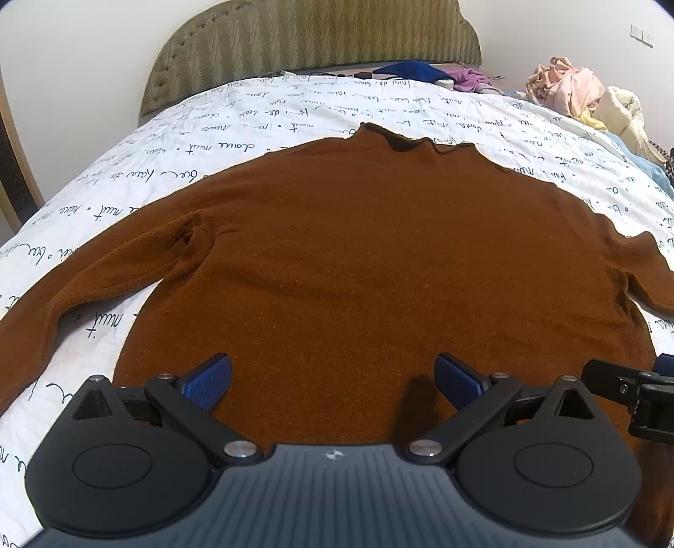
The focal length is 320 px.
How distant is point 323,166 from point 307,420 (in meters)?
0.261

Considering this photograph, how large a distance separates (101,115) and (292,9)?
0.761 meters

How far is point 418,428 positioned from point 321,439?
4.8 cm

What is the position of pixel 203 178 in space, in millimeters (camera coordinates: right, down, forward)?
(-141, -110, 311)

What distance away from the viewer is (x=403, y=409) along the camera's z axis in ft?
0.486

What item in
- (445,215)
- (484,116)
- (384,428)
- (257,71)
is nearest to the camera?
(384,428)

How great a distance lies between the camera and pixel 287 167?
320 millimetres

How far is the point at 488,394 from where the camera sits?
81 millimetres

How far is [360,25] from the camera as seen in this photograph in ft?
3.395

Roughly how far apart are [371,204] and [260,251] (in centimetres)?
10.7

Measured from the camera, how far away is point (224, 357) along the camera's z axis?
12.8cm

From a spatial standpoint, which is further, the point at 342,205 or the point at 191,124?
the point at 191,124

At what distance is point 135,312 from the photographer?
0.632 feet

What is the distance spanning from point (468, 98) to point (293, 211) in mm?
558

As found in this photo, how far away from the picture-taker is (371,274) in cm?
21.4

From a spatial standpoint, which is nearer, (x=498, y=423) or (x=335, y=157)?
(x=498, y=423)

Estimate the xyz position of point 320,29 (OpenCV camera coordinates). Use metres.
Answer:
(-0.048, -0.980, 0.954)

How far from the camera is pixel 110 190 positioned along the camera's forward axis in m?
0.295

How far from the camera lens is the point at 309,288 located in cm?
20.5

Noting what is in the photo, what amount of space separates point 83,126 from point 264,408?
1061mm

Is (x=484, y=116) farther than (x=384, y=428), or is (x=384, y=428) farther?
(x=484, y=116)

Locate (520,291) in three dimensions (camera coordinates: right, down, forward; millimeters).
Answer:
(137, 9, 203)

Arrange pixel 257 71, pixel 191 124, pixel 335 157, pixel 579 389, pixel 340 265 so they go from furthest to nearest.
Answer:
pixel 257 71
pixel 191 124
pixel 335 157
pixel 340 265
pixel 579 389
